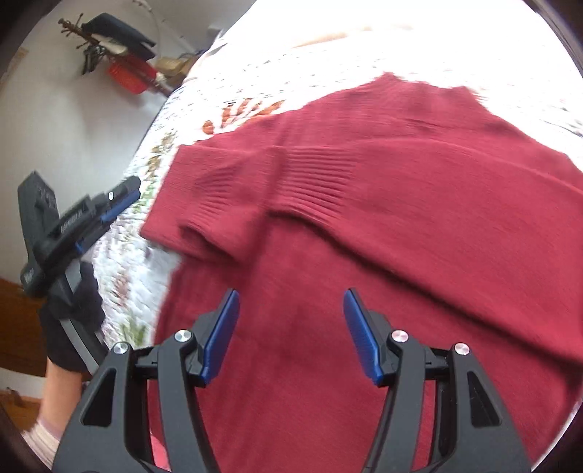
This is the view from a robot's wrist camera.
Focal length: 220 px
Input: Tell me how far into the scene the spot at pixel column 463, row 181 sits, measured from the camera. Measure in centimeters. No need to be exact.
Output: 14 centimeters
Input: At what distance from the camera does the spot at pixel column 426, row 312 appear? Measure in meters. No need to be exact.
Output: 0.13 meters
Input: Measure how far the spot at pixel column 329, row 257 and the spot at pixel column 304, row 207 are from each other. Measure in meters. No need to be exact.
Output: 0.05 meters
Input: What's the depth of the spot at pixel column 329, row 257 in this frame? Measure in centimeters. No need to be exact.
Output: 18 centimeters
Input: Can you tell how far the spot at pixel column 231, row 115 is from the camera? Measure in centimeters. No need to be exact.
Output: 33 centimeters
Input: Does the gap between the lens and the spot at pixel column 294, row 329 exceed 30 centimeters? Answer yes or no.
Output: No
